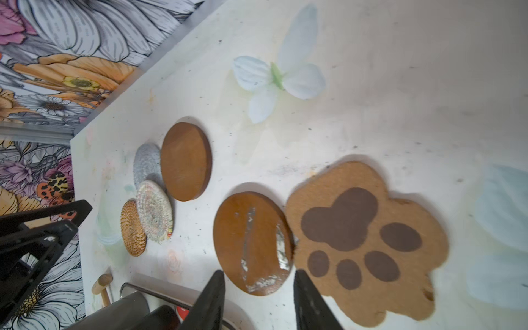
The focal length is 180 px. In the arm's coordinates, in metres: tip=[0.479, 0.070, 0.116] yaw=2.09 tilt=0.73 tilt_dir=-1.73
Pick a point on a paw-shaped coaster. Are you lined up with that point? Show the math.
Paw-shaped coaster: at (373, 244)
Spot straight below the gripper: (314, 228)
Gap right in the picture ≈ 0.047 m
Gap up in the picture ≈ -0.005 m
Picture right, in the arm's axes = (cos(yaw), sin(yaw)) = (cos(2.09), sin(2.09)) = (-0.496, 0.868)
Picture up, in the arm's axes = (-sin(yaw), cos(yaw)) = (-0.868, -0.496)
Move = gap right · picture right + gap up · picture up = 0.047 · (-0.496, 0.868) + (-0.005) · (-0.868, -0.496) = (-0.019, 0.043) m
Goal = tip + move = (0.479, 0.070) + (-0.019, 0.043) = (0.460, 0.113) m
Distance to move = √((-0.019)² + 0.043²) = 0.047 m
Lined up (within 0.02 m)? 0.047 ≥ 0.02, so no
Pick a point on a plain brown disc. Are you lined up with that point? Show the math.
Plain brown disc: at (250, 228)
Spot straight below the gripper: (314, 228)
Gap right in the picture ≈ -0.071 m
Gap up in the picture ≈ -0.011 m
Picture right, in the arm's axes = (cos(yaw), sin(yaw)) = (cos(2.09), sin(2.09)) = (-0.496, 0.868)
Picture up, in the arm's axes = (-sin(yaw), cos(yaw)) = (-0.868, -0.496)
Move = gap right · picture right + gap up · picture up = -0.071 · (-0.496, 0.868) + (-0.011) · (-0.868, -0.496) = (0.045, -0.056) m
Goal = tip + move = (0.479, 0.070) + (0.045, -0.056) = (0.524, 0.014) m
Distance to move = √(0.045² + (-0.056)²) = 0.072 m
Lined up (within 0.02 m)? 0.072 ≥ 0.02, so no
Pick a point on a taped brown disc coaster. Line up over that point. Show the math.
Taped brown disc coaster: at (134, 237)
Spot straight below the gripper: (314, 228)
Gap right in the picture ≈ -0.365 m
Gap up in the picture ≈ -0.079 m
Picture right, in the arm's axes = (cos(yaw), sin(yaw)) = (cos(2.09), sin(2.09)) = (-0.496, 0.868)
Picture up, in the arm's axes = (-sin(yaw), cos(yaw)) = (-0.868, -0.496)
Move = gap right · picture right + gap up · picture up = -0.365 · (-0.496, 0.868) + (-0.079) · (-0.868, -0.496) = (0.250, -0.278) m
Goal = tip + move = (0.479, 0.070) + (0.250, -0.278) = (0.729, -0.208) m
Distance to move = √(0.250² + (-0.278)²) = 0.374 m
Lined up to begin with (within 0.02 m)? 0.374 ≥ 0.02, so no
